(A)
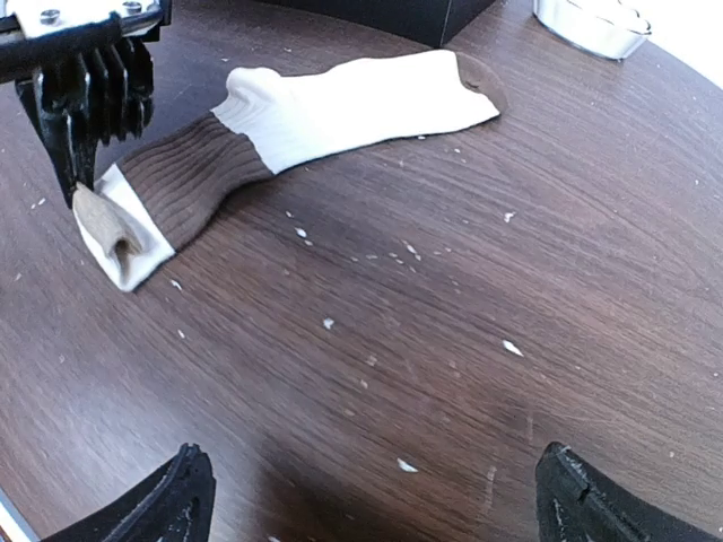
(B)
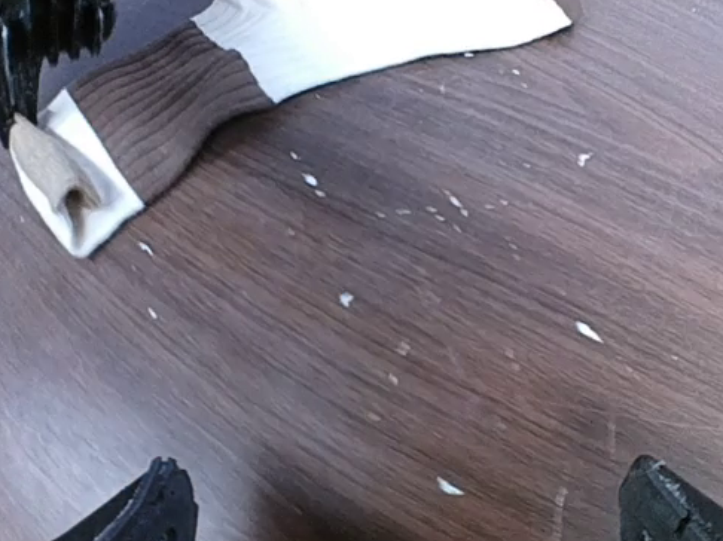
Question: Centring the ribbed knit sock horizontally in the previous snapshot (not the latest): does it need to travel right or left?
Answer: right

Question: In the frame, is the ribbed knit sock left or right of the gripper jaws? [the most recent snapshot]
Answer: left

